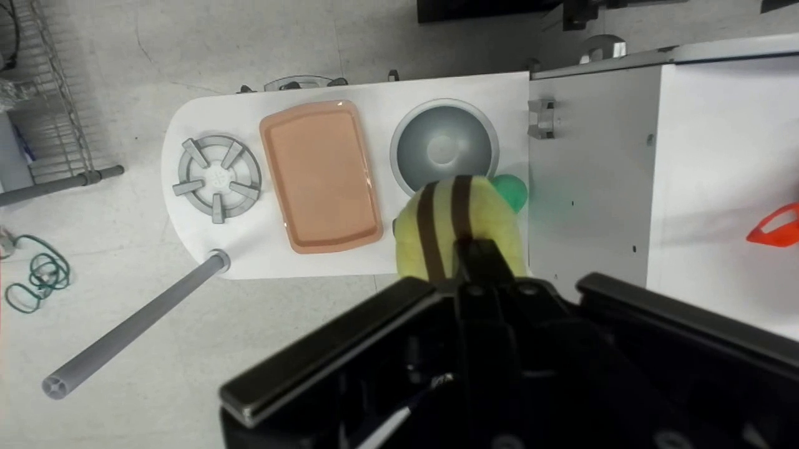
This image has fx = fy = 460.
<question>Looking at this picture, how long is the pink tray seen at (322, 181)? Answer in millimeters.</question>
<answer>231 mm</answer>
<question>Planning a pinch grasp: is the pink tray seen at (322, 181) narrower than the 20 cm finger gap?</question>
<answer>yes</answer>
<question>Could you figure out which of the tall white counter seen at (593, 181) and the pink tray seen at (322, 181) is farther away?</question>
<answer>the pink tray</answer>
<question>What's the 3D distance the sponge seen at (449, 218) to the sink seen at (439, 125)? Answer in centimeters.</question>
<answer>54.2 cm</answer>
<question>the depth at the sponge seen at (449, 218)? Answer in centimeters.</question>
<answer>17.6 cm</answer>
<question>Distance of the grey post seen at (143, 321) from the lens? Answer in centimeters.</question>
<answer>56.4 cm</answer>
